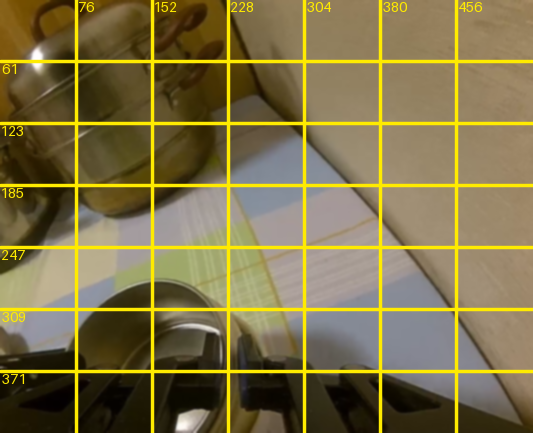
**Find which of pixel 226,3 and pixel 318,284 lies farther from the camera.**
Pixel 226,3

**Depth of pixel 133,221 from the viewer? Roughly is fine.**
49 cm

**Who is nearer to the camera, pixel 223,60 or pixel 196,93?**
Pixel 196,93

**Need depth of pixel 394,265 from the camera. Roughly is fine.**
29 cm

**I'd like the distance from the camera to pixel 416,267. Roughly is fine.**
29 cm

